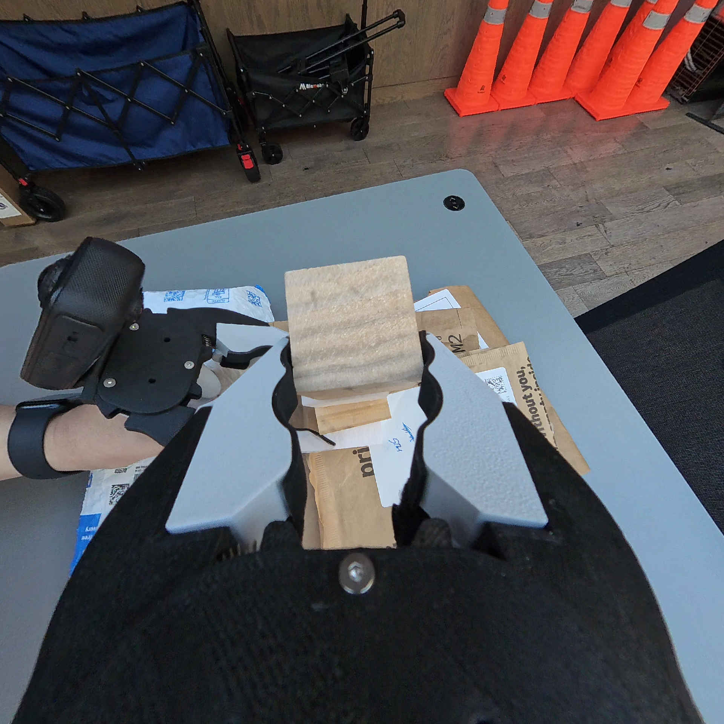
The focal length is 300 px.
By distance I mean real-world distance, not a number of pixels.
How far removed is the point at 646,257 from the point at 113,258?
2251mm

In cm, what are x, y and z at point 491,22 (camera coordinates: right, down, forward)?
(75.2, -196.4, 175.9)

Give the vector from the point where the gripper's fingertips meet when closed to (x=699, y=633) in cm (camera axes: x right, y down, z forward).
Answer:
(31.6, 26.6, 13.0)

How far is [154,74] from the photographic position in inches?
50.28

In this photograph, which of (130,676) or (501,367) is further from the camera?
(501,367)

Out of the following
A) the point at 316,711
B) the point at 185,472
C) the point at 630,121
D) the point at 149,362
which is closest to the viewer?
the point at 316,711

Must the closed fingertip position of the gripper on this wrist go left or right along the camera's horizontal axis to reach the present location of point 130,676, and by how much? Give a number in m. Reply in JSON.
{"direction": "left", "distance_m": 0.029}

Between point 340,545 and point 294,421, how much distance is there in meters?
0.125

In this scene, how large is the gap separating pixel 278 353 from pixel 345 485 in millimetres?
212

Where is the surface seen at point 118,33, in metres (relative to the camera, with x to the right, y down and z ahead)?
(-1.162, -1.567, 1.450)

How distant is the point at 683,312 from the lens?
1.430ft

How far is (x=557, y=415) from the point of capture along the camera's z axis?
1.121 feet

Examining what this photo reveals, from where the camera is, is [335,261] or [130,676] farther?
[335,261]

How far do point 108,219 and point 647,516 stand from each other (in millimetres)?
2318

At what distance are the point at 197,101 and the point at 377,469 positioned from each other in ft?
6.148

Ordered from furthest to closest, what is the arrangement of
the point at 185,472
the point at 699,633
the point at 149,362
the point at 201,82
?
the point at 201,82
the point at 699,633
the point at 149,362
the point at 185,472

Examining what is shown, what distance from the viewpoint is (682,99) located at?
86.79 inches

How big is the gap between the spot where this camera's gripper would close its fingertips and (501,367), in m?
0.207

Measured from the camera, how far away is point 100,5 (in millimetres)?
1416

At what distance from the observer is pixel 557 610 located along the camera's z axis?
1.81 inches

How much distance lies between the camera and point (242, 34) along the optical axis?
1.635 m

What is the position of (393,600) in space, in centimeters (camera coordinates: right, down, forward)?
(0.5, 3.7, 4.7)

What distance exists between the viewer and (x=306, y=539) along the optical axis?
284 mm

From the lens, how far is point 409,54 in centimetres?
192.8

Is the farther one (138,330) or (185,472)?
(138,330)

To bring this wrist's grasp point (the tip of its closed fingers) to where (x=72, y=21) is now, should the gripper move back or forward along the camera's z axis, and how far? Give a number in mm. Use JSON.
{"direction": "forward", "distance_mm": 1232}

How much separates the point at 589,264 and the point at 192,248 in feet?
6.104
